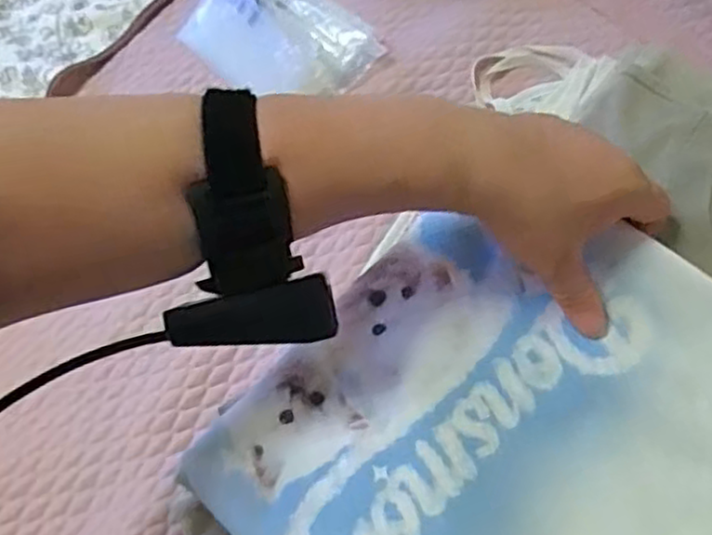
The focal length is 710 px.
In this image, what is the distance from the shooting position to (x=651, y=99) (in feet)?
1.380

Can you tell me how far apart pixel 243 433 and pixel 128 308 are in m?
0.221

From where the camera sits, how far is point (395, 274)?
0.393 meters

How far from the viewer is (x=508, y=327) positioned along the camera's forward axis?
1.216 ft

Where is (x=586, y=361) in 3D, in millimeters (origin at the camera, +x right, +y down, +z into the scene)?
(120, 49, 362)

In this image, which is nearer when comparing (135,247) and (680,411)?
(135,247)

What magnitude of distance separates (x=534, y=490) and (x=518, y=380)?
5.4cm

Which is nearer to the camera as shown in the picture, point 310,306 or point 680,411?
point 310,306

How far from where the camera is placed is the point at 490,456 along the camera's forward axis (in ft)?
1.150

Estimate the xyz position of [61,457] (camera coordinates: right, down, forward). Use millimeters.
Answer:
(-201, 130, 519)

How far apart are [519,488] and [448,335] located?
0.083 meters

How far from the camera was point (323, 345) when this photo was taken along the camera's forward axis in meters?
0.389

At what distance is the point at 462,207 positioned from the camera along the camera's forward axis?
1.037ft

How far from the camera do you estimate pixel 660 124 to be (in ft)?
1.349

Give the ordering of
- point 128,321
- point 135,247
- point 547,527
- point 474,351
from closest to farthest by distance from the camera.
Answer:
point 135,247, point 547,527, point 474,351, point 128,321

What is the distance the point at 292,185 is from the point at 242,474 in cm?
16.7

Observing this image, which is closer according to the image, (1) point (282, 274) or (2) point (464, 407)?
(1) point (282, 274)

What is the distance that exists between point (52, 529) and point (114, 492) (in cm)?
4.5

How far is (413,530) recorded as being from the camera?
0.341 metres

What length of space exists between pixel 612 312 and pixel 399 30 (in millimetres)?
387

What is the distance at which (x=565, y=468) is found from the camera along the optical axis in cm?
34.3

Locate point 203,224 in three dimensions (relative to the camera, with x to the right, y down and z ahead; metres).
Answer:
(-0.060, -0.017, 0.286)

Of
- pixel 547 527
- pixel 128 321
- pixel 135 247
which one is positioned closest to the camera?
pixel 135 247
